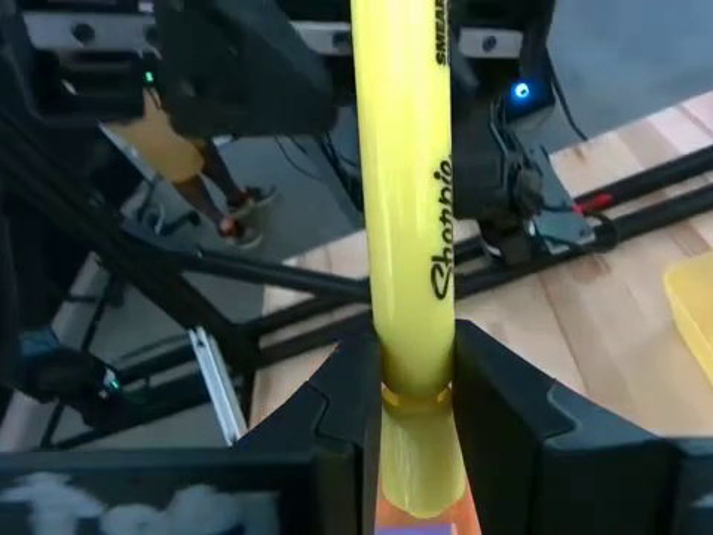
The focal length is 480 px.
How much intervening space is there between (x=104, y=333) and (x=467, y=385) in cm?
278.3

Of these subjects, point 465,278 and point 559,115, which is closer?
point 465,278

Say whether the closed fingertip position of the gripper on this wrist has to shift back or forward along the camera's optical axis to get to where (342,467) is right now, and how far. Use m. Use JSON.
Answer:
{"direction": "back", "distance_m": 0.063}

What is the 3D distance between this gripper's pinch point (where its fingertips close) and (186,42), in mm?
108

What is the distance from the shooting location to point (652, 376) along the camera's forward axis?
0.411 meters

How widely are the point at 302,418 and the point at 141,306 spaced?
8.853 ft

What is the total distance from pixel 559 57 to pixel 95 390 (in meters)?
2.448

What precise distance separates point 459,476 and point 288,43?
107 mm

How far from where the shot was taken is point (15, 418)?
2.284m

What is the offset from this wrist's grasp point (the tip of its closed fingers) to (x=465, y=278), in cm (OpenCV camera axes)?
(11.2, -0.5, 45.0)

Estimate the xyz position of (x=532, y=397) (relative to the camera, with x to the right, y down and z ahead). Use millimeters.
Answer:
(26, 19, 70)

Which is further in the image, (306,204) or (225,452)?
(306,204)

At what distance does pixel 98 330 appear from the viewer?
8.421 feet

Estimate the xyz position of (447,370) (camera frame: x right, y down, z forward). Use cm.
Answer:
(1.9, 2.1, 9.9)

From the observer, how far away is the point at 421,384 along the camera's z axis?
0.320 ft

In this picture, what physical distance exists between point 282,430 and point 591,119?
218.4 cm

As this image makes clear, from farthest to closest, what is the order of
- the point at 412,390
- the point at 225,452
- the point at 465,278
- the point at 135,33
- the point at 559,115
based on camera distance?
the point at 559,115
the point at 465,278
the point at 135,33
the point at 412,390
the point at 225,452

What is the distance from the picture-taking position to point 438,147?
8.9 centimetres

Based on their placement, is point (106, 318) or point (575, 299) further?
point (106, 318)

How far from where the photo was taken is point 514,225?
0.502 metres

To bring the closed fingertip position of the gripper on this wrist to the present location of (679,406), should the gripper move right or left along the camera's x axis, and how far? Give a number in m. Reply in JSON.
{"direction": "right", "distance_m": 0.253}

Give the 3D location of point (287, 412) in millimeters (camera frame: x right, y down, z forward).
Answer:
(-9, 20, 67)

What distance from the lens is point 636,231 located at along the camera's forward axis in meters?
0.502

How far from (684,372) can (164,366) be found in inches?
24.60

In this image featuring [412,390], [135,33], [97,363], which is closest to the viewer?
[412,390]

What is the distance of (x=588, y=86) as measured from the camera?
206.4 centimetres

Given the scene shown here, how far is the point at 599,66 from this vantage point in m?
2.127
